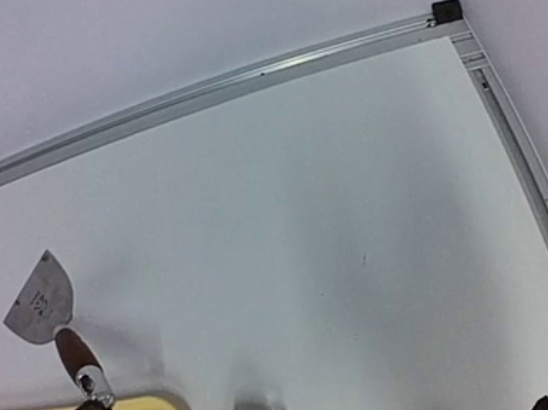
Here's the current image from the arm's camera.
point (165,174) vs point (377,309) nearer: point (377,309)
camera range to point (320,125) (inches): 17.1
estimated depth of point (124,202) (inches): 18.3
